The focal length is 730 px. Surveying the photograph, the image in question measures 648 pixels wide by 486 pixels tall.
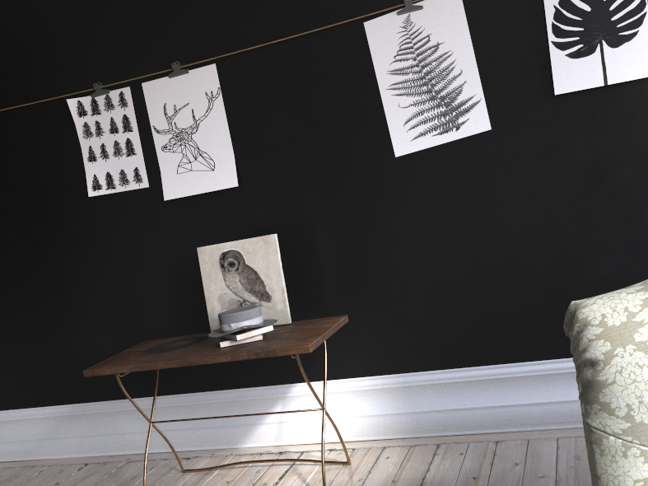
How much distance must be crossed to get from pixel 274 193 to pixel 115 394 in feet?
5.25

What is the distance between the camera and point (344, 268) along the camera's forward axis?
3.73 metres

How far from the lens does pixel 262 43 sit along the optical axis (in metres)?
3.71

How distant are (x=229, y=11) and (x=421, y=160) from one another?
4.10 feet

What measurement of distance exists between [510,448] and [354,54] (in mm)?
1990

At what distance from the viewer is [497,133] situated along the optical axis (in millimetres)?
3413

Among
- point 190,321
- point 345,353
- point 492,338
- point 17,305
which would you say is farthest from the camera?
point 17,305

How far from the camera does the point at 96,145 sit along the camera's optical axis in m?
4.09

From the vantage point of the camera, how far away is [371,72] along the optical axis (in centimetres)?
356

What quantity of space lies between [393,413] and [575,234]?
4.11 feet

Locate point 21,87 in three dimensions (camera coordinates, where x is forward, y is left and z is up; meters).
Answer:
(4.20, 1.75, 0.90)

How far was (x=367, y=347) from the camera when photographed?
375cm

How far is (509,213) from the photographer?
344cm

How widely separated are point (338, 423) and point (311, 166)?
1.35m

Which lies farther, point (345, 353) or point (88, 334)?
point (88, 334)

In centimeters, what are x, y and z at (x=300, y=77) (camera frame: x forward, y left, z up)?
(367, 12, 83)

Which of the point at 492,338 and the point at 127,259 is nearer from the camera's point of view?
the point at 492,338

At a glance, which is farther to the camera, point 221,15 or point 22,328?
point 22,328

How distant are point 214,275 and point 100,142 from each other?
3.63ft

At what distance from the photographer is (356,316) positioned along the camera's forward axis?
3.75m

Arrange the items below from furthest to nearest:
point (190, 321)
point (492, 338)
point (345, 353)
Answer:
1. point (190, 321)
2. point (345, 353)
3. point (492, 338)

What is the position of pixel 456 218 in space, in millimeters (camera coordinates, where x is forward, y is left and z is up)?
(3524, -632, 115)

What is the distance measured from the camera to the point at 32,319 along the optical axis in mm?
4404
